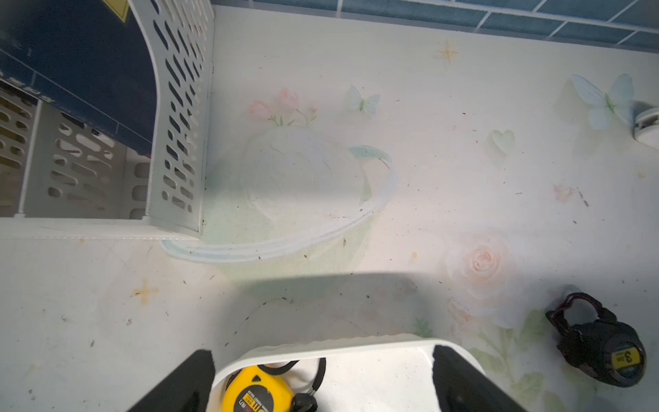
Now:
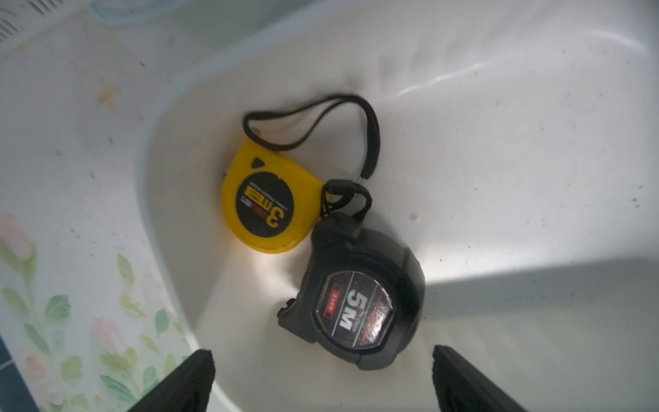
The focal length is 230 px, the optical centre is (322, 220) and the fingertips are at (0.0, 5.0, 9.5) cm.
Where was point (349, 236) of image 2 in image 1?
out of view
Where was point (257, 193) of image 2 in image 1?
[251, 399]
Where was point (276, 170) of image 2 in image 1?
[267, 385]
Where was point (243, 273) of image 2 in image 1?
out of view
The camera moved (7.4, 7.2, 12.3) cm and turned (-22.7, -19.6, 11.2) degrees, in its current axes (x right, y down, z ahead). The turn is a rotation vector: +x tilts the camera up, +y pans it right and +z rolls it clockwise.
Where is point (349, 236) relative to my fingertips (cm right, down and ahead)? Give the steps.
In image 1: out of view, so can't triangulate
Depth by eye ≈ 11.2 cm
Right of the camera = (x − centre x) × depth ÷ focal length = (349 − 322) × 11.2 ÷ 230 = 1.3 cm
Down from the camera = (y − centre y) × depth ÷ focal length = (236 − 220) × 11.2 ÷ 230 = 0.8 cm
Offset = (right, down, depth) − fingertips = (1.3, 0.8, 11.2) − (0.0, 5.0, 9.5) = (1.3, -4.2, 1.7) cm
Between the fingers? no
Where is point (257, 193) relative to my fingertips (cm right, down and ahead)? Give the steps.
In image 1: (251, 399)
Lens distortion: small
Without the rotation = (251, 399) rotated by (22.7, 19.6, -11.2) degrees = (358, 281)
Shift in x = 358 − 257 = 101 px
Pixels from centre = 358 − 322 = 36 px
Depth = (focal length × move right − pixels from centre × move ahead) ÷ shift = (230 × 7.4 − 36 × 12.3) ÷ 101 = (1702 − 442.8) ÷ 101 = 1259.2 ÷ 101 = 12.5 cm
Right of the camera = (x − centre x) × depth ÷ focal length = (257 − 322) × 12.5 ÷ 230 = -3.5 cm
Down from the camera = (y − centre y) × depth ÷ focal length = (193 − 220) × 12.5 ÷ 230 = -1.5 cm
Offset = (right, down, depth) − fingertips = (-3.5, -1.5, 12.5) − (0.0, 5.0, 9.5) = (-3.5, -6.5, 3.0) cm
Between the fingers? no
